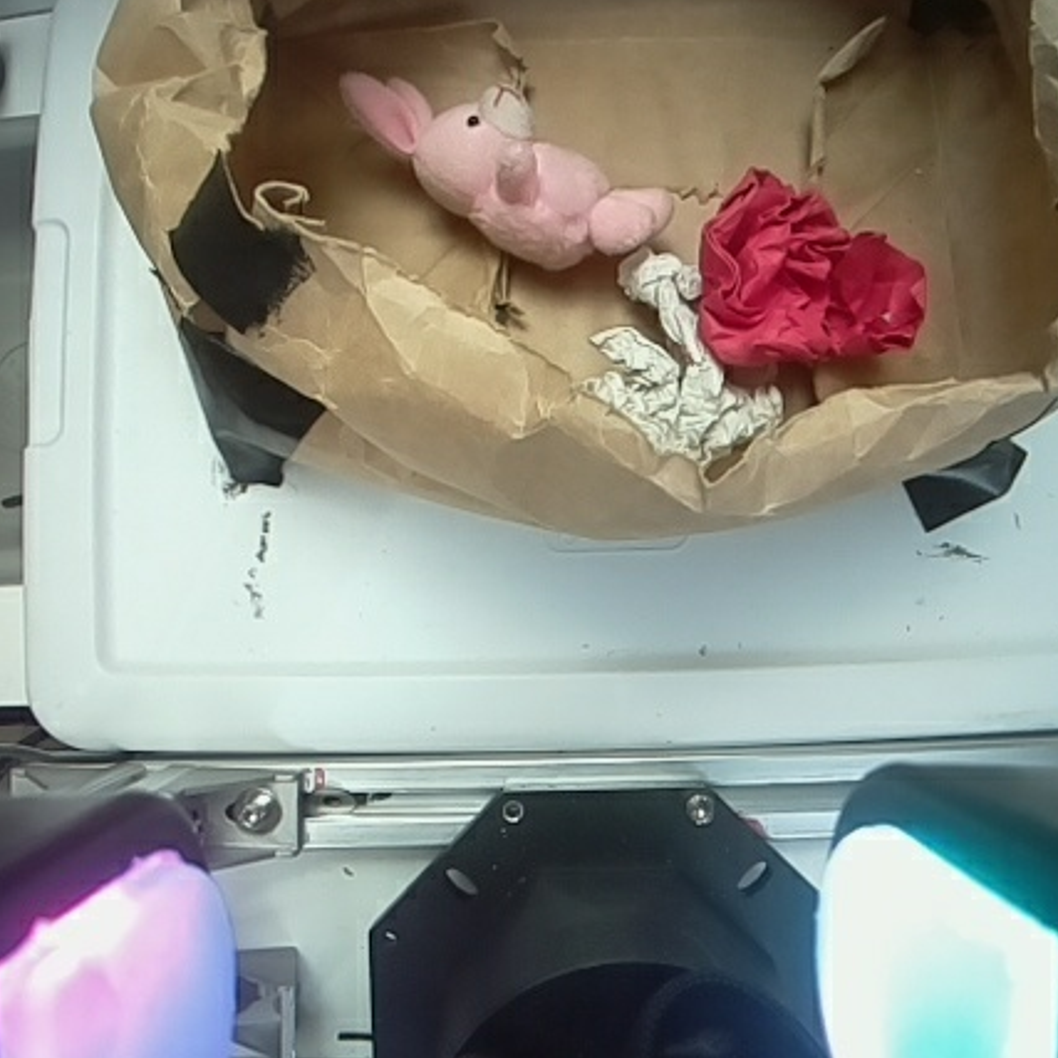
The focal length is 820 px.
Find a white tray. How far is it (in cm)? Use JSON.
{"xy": [610, 615], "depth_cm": 26.8}
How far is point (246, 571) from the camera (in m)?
0.27
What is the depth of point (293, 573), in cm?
27.1
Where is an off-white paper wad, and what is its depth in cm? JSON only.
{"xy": [680, 387], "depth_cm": 23.7}
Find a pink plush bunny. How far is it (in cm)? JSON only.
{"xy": [509, 172], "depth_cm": 23.9}
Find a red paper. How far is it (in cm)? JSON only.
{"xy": [806, 273], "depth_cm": 22.6}
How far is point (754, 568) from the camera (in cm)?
26.8
